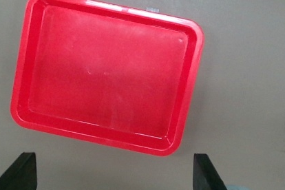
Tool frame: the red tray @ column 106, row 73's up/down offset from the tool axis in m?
0.001 m up.
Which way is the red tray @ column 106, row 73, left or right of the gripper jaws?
Left.
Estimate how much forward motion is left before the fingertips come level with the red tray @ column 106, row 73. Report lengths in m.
0.360 m.
